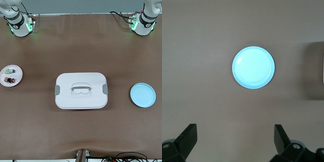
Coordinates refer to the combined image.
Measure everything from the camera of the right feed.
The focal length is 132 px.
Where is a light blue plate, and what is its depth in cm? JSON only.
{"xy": [252, 67], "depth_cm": 58.9}
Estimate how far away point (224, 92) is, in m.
0.616
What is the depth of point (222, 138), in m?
0.644
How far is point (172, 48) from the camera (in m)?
0.607
